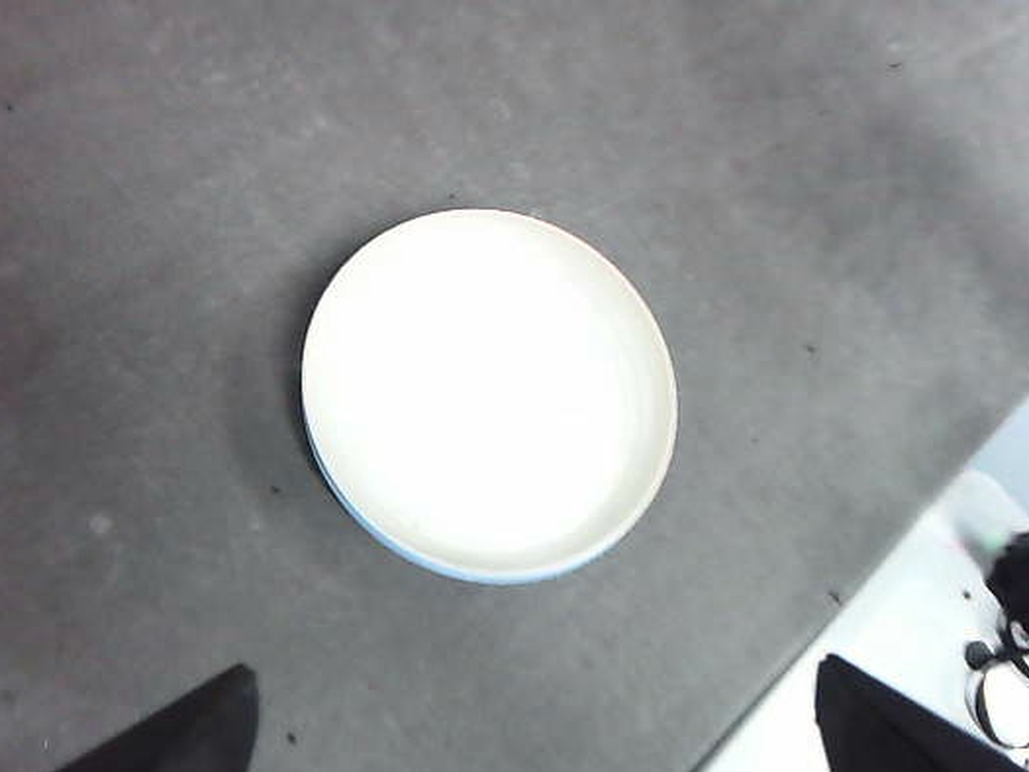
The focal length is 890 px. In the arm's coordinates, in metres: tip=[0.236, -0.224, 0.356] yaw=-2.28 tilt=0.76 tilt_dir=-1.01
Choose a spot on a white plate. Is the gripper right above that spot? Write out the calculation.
White plate: at (492, 396)
Going straight down, the gripper lands at: (355, 770)
Offset right in the image ≈ 0.060 m
Offset up in the image ≈ 0.195 m
Image right, in the arm's axes = (cos(yaw), sin(yaw)) = (cos(-2.28), sin(-2.28)) = (-0.651, -0.759)
Image up, in the arm's axes = (-sin(yaw), cos(yaw)) = (0.759, -0.651)
Move = offset right · image right + offset up · image up = 0.060 · (-0.651, -0.759) + 0.195 · (0.759, -0.651) = (0.109, -0.172) m
New position = tip + move = (0.236, -0.224) + (0.109, -0.172) = (0.345, -0.396) m
Distance to move = √(0.109² + (-0.172)²) = 0.204 m
Lined up (within 0.02 m)? 0.204 ≥ 0.02, so no
